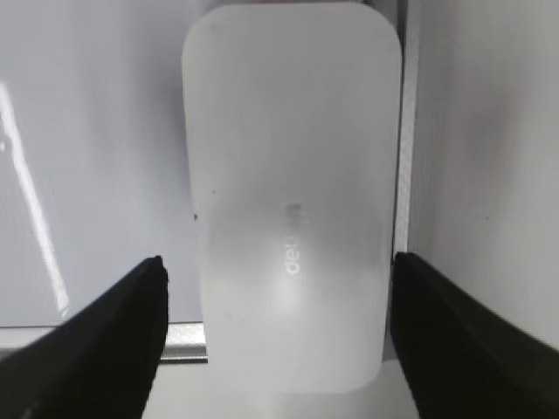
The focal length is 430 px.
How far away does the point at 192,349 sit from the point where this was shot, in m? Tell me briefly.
The distance from the camera to the point at 192,349 is 0.210 meters.
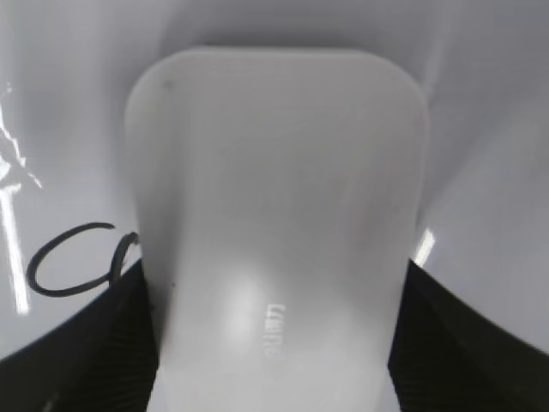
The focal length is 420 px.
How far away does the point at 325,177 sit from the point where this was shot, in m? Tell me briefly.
The distance from the camera to the point at 325,177 is 0.090 meters.
